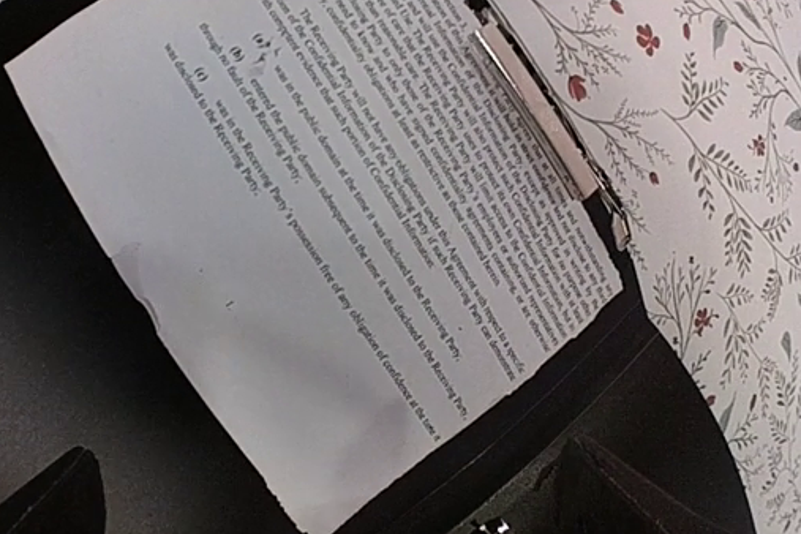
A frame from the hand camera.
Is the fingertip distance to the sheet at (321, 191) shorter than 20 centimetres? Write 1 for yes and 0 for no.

1

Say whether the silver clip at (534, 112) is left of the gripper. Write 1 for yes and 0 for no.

0

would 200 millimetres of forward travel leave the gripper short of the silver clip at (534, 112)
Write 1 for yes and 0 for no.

0

